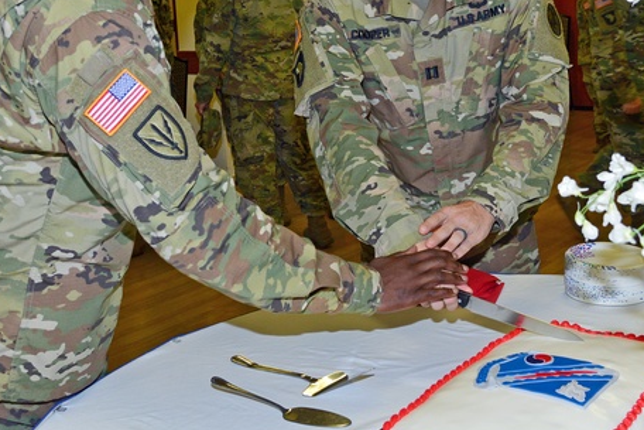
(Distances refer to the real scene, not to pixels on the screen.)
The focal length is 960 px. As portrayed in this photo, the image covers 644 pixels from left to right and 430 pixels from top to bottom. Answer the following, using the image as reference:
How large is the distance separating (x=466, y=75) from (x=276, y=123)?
3.30 meters

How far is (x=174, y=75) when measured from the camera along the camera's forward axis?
16.9 feet

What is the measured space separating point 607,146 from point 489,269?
127 inches

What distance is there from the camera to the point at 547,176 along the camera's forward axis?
6.04 feet

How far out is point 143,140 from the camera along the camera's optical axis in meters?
1.20

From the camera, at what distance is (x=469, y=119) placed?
2047 mm

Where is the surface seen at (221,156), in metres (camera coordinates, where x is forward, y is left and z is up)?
(6.28, 0.65, 0.39)

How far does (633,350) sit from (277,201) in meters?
4.20

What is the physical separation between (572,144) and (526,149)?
585cm

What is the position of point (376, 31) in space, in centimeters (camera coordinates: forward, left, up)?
(201, -12, 39)

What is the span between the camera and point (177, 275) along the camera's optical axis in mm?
4760

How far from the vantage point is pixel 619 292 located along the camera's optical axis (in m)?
1.66

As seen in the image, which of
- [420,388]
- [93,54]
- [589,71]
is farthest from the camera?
[589,71]

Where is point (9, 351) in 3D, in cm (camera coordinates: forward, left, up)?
(142, 45, -19)

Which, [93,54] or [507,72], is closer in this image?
[93,54]

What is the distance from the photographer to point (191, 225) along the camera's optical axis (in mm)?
1271

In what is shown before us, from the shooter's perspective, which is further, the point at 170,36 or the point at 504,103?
the point at 170,36

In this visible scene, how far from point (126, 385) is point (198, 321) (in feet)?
8.56

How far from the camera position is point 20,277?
4.57ft

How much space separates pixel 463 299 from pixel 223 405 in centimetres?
40

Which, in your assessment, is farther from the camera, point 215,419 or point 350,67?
point 350,67

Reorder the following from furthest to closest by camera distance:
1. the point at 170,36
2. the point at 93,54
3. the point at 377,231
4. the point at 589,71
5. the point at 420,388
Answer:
the point at 170,36 > the point at 589,71 > the point at 377,231 > the point at 420,388 > the point at 93,54

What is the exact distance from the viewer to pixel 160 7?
235 inches
